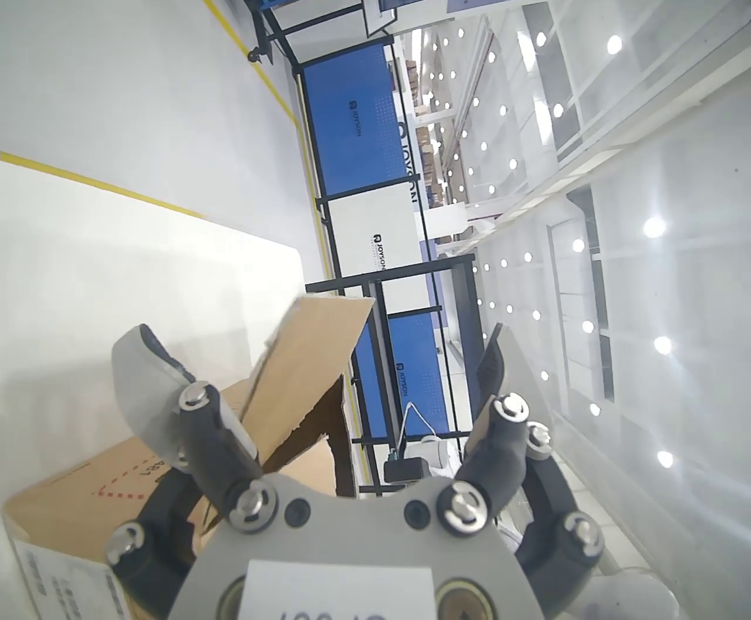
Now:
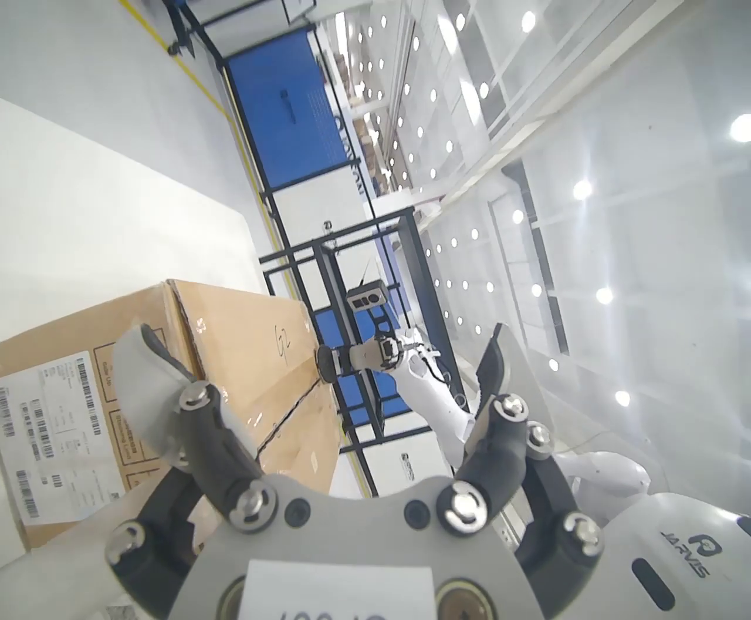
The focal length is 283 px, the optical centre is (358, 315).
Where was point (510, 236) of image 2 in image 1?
[566, 265]
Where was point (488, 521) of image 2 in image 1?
on the gripper
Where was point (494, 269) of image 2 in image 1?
[544, 297]
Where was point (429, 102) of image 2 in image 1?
[498, 117]
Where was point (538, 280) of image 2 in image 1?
[591, 316]
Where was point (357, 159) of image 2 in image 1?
[416, 175]
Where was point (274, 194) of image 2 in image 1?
[330, 202]
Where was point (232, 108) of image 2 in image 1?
[299, 113]
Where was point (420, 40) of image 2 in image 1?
[496, 55]
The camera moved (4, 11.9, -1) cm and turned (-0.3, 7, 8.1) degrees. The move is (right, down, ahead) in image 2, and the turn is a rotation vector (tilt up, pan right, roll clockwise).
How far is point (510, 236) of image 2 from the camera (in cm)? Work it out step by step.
Same point in image 1: (566, 265)
Lens distortion: small
Without the rotation = (566, 265) rotated by (0.3, -7, -8.1) degrees = (509, 243)
Shift in y = 243 − 236 = 7 px, too small to triangulate
Estimated depth ≈ 494.1 cm
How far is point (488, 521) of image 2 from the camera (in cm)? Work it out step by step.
Same point in image 1: it moves with the camera, so can't triangulate
Estimated depth ≈ 5.6 cm
